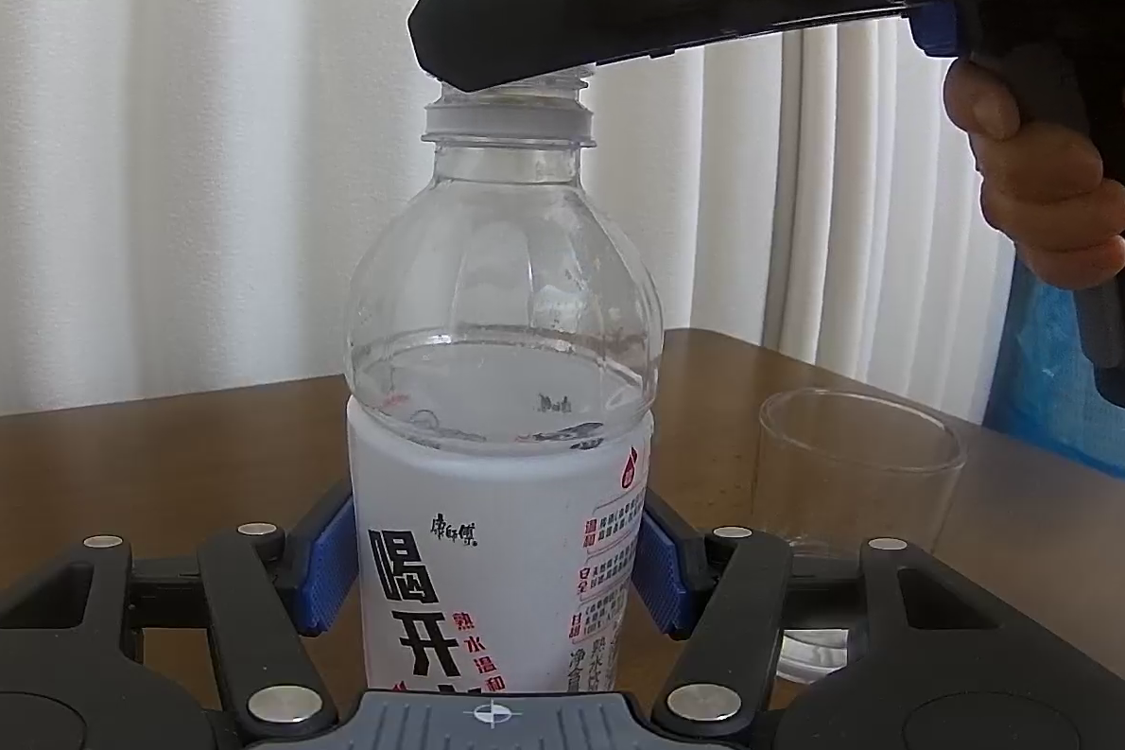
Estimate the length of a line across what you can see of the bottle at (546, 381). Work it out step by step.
Actual size ≈ 5.3 cm
Edges: (349, 387), (656, 378)
Size in the image = √((656 − 349)² + (387 − 378)²) = 307 px
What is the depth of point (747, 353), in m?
0.64
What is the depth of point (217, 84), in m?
0.46
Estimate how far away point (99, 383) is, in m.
0.46
